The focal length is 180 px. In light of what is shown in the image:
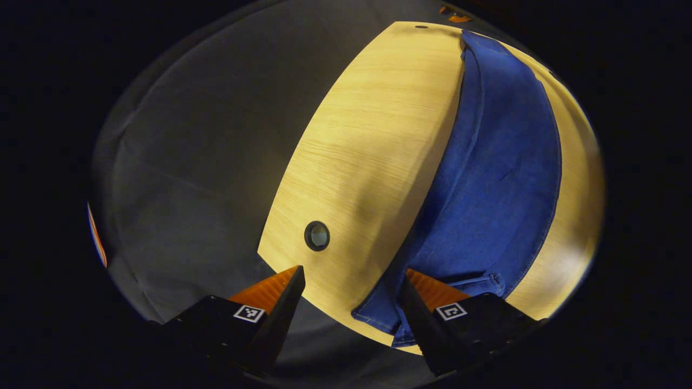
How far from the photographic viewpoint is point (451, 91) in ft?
0.626

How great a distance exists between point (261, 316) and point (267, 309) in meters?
0.013

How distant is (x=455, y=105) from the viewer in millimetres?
191

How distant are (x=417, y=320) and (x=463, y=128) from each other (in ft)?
0.794

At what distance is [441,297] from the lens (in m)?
0.080

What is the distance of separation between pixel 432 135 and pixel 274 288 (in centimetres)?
26.9

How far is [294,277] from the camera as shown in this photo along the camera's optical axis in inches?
4.82

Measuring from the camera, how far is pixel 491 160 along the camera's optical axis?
16.1 centimetres

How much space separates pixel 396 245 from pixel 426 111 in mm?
233

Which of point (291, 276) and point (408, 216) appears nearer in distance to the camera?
point (291, 276)

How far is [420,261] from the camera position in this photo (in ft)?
0.600

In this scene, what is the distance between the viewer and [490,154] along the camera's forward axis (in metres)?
0.161

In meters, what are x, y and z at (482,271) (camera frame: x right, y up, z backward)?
(0.172, -0.106, -0.146)

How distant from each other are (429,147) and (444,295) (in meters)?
0.206

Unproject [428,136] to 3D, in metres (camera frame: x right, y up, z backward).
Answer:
(0.118, 0.098, -0.212)

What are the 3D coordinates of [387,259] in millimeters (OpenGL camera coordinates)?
(58, -98, -222)

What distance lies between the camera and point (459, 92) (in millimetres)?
184

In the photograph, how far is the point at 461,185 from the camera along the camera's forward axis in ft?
0.576

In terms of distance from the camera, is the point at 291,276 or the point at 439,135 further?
the point at 439,135

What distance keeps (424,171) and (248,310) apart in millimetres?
243
